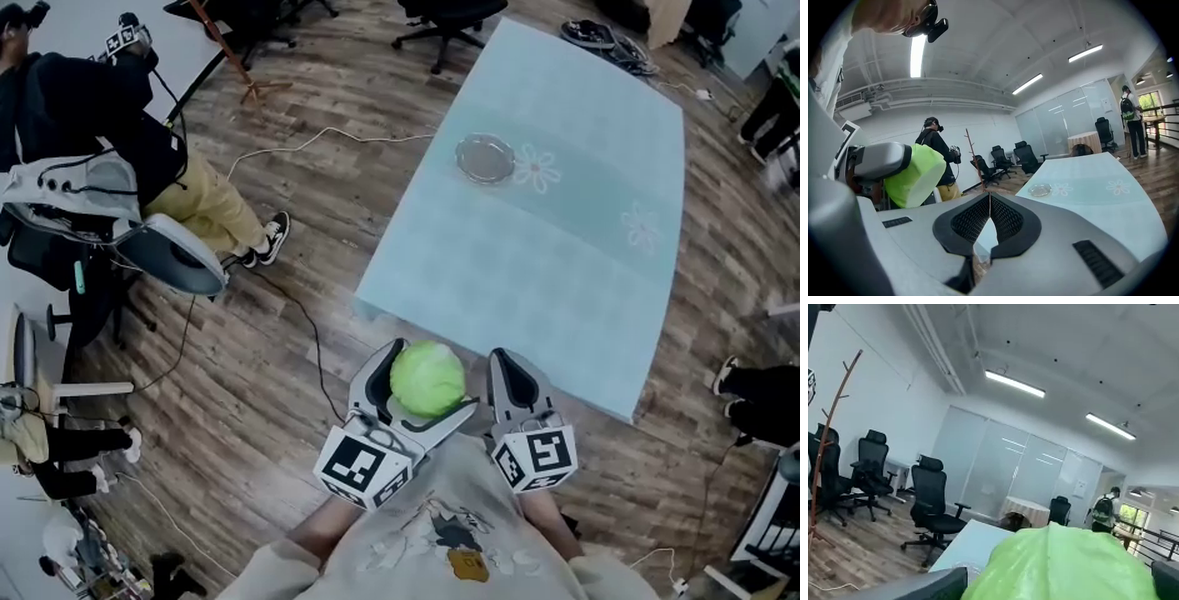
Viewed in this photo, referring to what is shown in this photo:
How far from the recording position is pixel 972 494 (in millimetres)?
4053

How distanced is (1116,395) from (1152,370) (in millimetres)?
1056

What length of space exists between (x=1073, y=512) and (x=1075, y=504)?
0.21 m

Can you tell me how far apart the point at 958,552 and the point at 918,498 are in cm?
142.9

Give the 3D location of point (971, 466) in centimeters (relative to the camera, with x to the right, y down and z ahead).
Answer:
(-52.9, 33.3, 417.4)

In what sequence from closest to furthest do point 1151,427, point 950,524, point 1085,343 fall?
point 950,524, point 1085,343, point 1151,427

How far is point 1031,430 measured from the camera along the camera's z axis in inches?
164.33

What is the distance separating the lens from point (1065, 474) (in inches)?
153.80

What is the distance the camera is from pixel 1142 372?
217.1 centimetres

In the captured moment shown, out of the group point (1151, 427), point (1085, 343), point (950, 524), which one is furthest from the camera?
point (1151, 427)

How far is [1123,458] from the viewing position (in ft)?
12.36

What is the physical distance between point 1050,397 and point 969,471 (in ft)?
9.17

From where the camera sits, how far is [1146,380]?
222.3cm

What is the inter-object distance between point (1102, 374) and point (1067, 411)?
4.789 feet

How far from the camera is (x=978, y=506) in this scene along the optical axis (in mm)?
3995

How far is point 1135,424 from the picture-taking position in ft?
10.40

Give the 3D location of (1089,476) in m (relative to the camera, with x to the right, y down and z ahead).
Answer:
(2.458, 0.569, 3.825)

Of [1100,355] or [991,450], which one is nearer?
[1100,355]

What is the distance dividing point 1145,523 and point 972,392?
6.17 m

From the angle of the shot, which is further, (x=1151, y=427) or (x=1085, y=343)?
(x=1151, y=427)

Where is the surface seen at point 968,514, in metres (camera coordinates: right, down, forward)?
(-0.644, 1.423, 3.859)

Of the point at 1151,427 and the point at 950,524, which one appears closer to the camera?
the point at 950,524

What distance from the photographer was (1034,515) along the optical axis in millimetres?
2826
